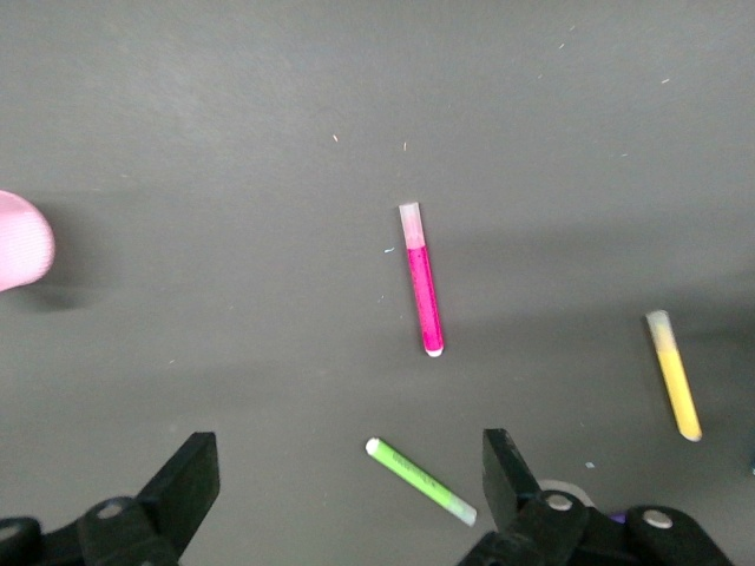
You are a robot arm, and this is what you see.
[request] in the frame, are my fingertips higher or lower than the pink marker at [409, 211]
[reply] lower
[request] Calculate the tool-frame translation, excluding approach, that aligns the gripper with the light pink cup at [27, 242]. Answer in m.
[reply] left 0.274 metres / up 0.081 metres
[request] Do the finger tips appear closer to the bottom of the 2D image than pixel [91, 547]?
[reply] no
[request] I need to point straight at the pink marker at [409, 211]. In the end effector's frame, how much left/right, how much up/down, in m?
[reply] right 0.033 metres / up 0.105 metres
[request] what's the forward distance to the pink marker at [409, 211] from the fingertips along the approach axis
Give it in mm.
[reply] 212 millimetres
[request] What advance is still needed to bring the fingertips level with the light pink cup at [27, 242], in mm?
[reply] 207 millimetres
